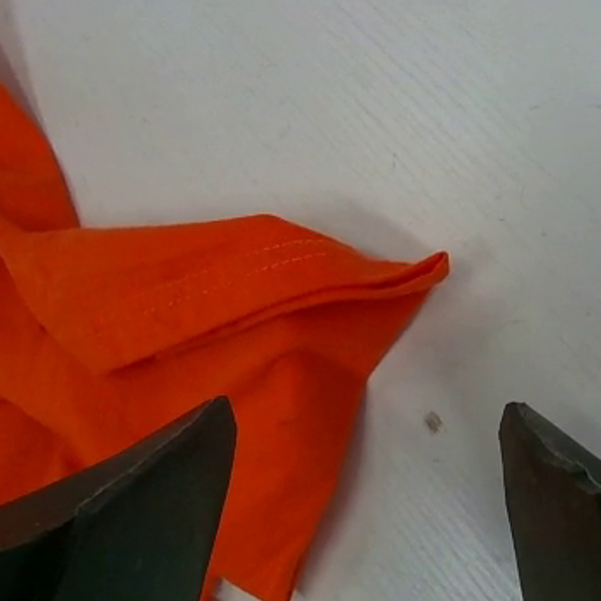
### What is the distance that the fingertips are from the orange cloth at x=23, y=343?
roughly 18.5 centimeters

